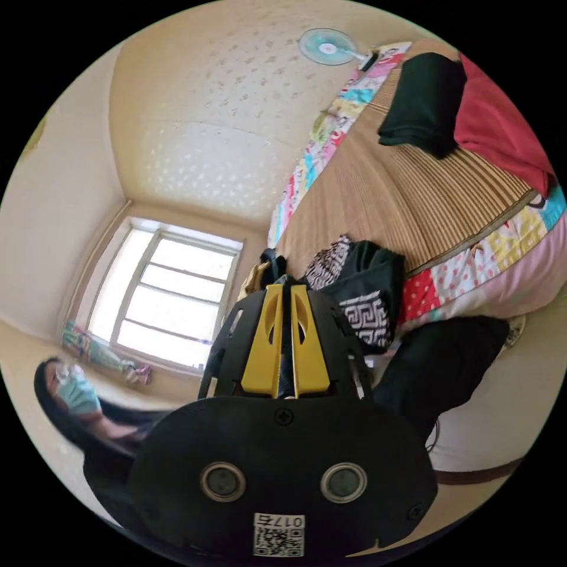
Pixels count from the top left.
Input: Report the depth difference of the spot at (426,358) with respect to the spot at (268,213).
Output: -203 cm
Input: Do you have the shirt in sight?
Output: yes
